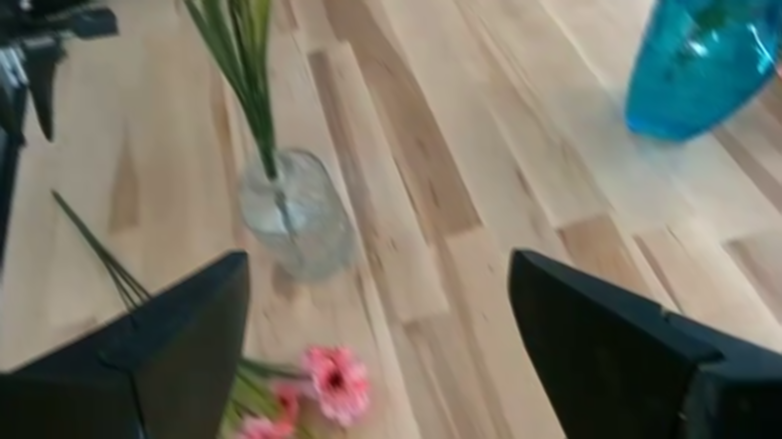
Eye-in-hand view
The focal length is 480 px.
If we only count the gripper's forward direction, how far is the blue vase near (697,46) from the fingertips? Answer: 19.5 cm
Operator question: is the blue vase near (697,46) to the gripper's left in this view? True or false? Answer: false
